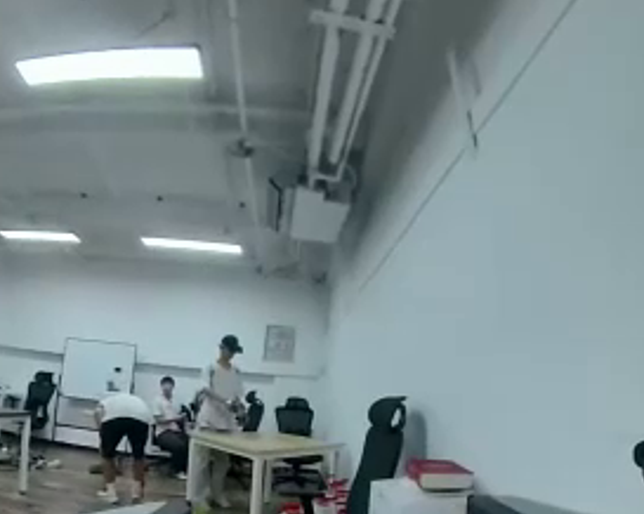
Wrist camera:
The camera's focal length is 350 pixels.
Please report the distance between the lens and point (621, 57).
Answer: 64.0cm
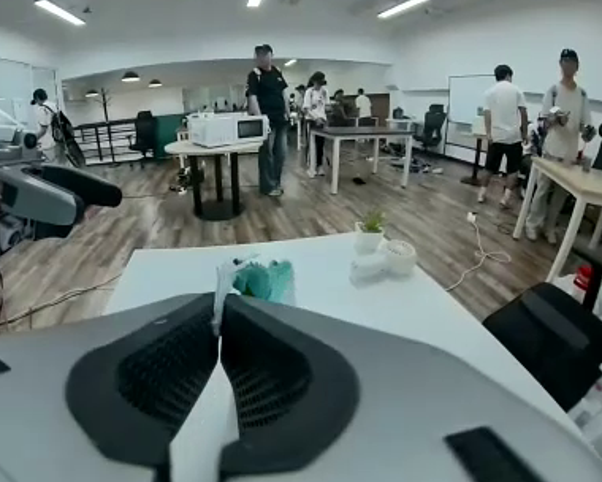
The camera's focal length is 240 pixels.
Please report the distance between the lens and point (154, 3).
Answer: 251.1cm
